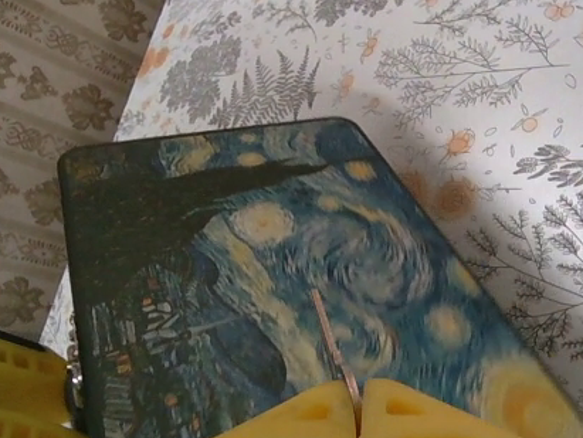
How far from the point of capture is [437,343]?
8.95 inches

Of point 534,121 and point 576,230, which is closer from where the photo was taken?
point 576,230

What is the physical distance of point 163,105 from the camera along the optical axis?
684 millimetres

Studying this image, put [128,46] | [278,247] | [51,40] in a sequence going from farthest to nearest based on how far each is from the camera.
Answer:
[128,46] > [51,40] > [278,247]

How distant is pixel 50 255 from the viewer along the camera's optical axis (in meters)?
0.81

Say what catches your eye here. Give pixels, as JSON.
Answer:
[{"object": "key", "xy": [331, 342]}]

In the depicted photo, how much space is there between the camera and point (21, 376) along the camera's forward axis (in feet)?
0.86

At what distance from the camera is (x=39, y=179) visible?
786mm

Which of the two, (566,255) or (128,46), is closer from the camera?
(566,255)

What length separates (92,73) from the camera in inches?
31.98

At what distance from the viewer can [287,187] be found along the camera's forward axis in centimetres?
28.9

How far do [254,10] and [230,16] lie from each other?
0.148 feet

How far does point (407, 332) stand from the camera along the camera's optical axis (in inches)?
9.06

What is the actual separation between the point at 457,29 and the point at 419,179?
11.4 centimetres

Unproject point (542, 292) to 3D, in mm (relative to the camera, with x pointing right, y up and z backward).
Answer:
(135, -40, -287)

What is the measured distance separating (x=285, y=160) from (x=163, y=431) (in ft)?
0.52

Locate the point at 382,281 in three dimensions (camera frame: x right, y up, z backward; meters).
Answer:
(0.041, -0.028, -0.249)

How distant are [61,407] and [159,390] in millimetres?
101
